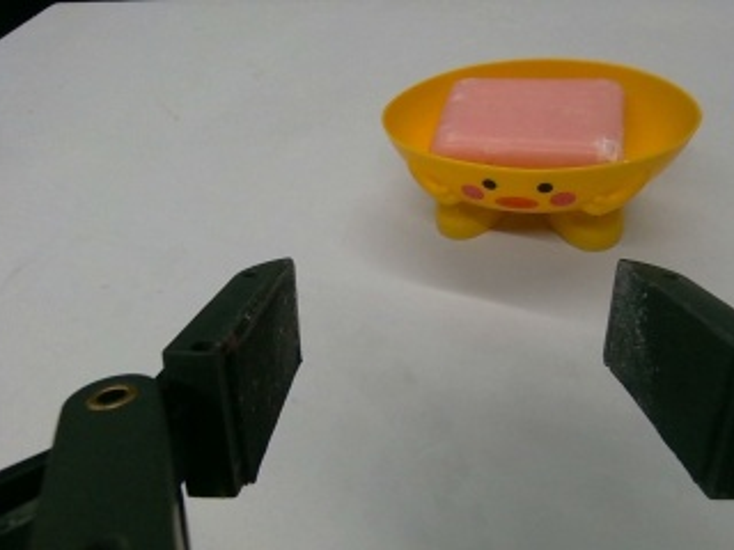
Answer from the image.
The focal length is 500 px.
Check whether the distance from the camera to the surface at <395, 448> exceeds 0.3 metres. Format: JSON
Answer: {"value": false}
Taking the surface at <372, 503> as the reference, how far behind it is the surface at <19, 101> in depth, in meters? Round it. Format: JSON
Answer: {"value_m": 0.28}
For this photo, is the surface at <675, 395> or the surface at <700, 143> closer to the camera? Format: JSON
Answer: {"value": "surface at <675, 395>"}
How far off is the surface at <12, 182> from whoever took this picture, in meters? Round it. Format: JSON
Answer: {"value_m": 0.38}
